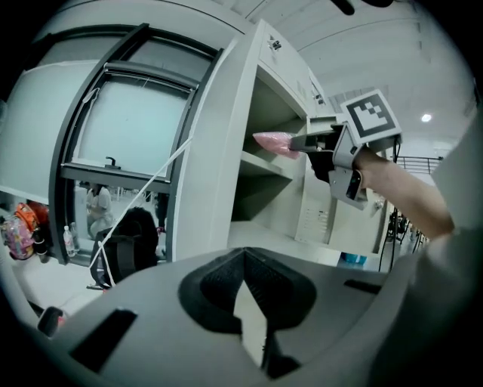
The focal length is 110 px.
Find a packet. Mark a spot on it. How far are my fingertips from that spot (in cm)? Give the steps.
Where the fingertips would meet: at (250, 244), depth ~ 11.0 cm
Packet: at (273, 140), depth ~ 23.6 cm
Ahead = object depth - fingertip depth = 23.6 - 11.0 = 12.6 cm
Right of the fingertips ~ 6.0 cm
Down from the fingertips ~ -16.7 cm
Straight-line distance = sqrt(ahead**2 + right**2 + down**2) = sqrt(12.6**2 + 6.0**2 + (-16.7)**2) = 21.8 cm
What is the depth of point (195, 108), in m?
0.715
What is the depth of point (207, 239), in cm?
15.4
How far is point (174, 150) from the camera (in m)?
0.703
